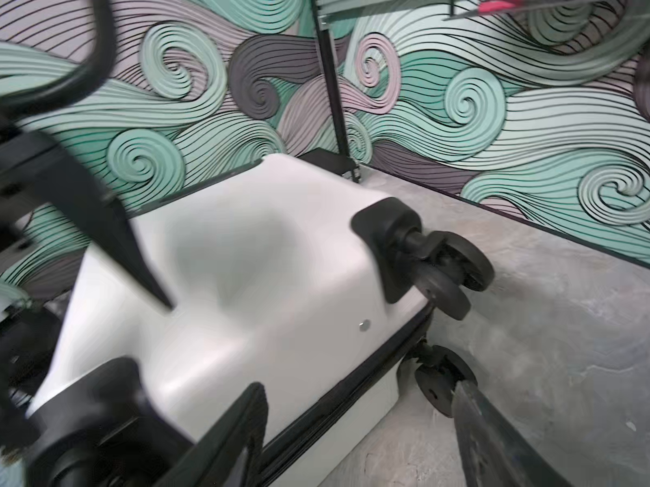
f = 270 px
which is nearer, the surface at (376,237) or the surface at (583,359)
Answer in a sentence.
In the comparison between the surface at (376,237) and the surface at (583,359), the closer to the camera is the surface at (376,237).
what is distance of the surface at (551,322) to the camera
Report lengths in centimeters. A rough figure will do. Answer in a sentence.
Seen from the camera, the surface at (551,322) lies at a depth of 35 centimeters.
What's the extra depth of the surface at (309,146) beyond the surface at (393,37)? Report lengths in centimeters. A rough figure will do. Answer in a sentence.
From the viewpoint, the surface at (309,146) is farther than the surface at (393,37) by approximately 29 centimeters.
